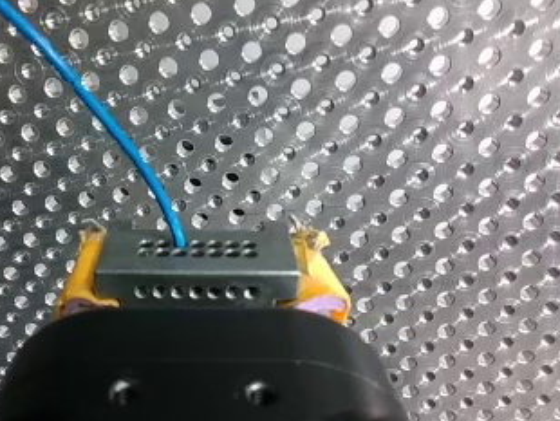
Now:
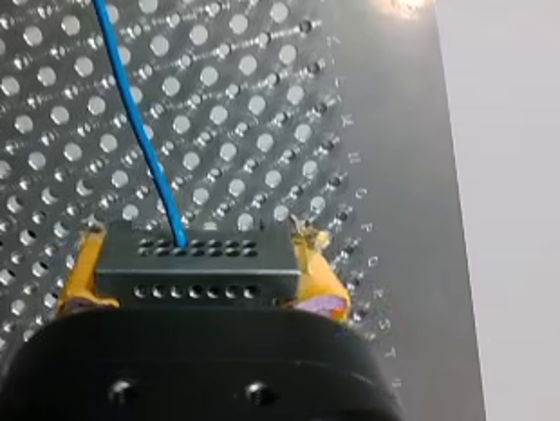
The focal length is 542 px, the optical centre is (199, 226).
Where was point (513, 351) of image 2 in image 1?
out of view
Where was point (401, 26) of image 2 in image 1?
out of view
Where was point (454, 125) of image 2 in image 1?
out of view
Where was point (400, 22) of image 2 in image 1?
out of view
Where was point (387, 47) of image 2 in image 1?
out of view
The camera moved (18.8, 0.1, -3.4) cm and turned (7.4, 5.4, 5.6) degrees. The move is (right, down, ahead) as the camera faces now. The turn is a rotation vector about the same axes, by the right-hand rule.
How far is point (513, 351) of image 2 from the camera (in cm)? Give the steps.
Same point in image 1: out of view, so can't triangulate
Depth by eye: about 34.6 cm
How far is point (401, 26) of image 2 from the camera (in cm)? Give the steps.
Same point in image 1: out of view, so can't triangulate
Depth by eye: about 28.2 cm
